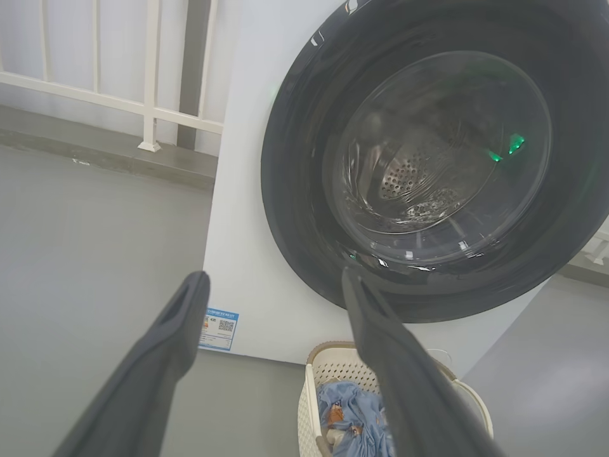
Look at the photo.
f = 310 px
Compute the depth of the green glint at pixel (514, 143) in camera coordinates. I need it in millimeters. 455 mm
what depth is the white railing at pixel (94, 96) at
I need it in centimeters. 115.0 cm
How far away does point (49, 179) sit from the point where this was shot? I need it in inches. 40.0 in
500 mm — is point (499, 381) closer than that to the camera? nope
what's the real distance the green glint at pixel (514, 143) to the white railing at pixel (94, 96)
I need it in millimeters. 1355 mm
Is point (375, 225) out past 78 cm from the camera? nope
